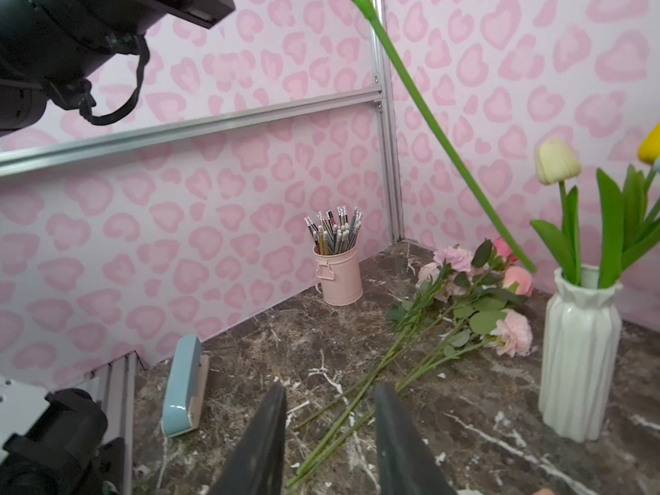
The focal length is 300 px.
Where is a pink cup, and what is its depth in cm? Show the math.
Location: (338, 272)
Edge pixels: (335, 254), (342, 305)
Apparent span = sqrt((342 - 335)**2 + (305 - 254)**2) = 51 px
Physical span ~ 11.1 cm
Depth = focal length * physical span / apparent span = 300 * 11.1 / 51 = 65.3 cm
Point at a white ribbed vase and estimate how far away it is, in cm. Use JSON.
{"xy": [582, 319], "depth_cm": 29.1}
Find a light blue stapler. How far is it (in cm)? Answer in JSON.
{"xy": [189, 369], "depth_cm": 47.3}
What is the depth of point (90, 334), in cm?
59.1
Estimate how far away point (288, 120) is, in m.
0.707
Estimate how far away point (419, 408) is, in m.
0.407
